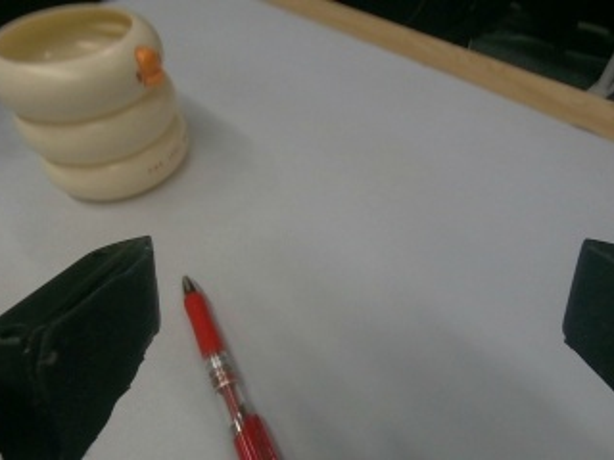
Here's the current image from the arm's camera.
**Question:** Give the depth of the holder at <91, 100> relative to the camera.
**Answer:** 0.235 m

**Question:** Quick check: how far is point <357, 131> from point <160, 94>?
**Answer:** 0.152 m

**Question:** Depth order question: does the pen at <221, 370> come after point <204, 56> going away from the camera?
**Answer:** No

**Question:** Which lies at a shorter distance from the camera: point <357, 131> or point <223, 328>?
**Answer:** Point <223, 328>

